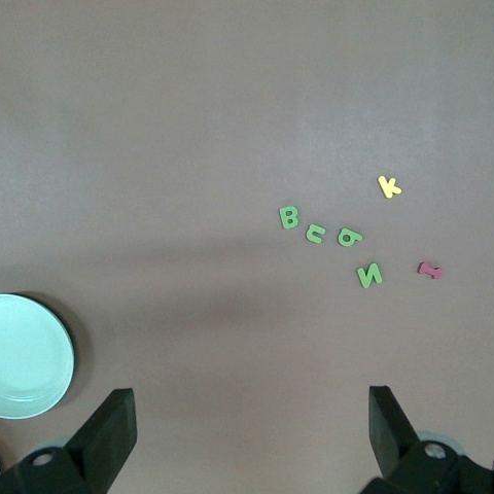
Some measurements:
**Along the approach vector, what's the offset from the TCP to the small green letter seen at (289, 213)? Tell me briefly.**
425 mm.

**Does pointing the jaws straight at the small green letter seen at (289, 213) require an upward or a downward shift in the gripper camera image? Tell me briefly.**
Needs to go up.

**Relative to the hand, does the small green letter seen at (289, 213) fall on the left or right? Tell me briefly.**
Should be right.

